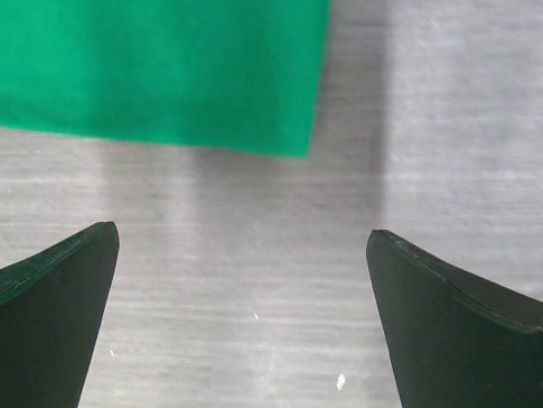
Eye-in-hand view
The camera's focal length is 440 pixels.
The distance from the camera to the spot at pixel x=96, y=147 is 6.5 inches.
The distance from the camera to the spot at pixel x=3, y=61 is 5.8 inches.
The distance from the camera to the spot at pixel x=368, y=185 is 6.5 inches.
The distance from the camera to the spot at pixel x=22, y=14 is 5.5 inches.
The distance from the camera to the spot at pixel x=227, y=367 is 8.3 inches.
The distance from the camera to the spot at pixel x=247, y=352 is 8.1 inches.
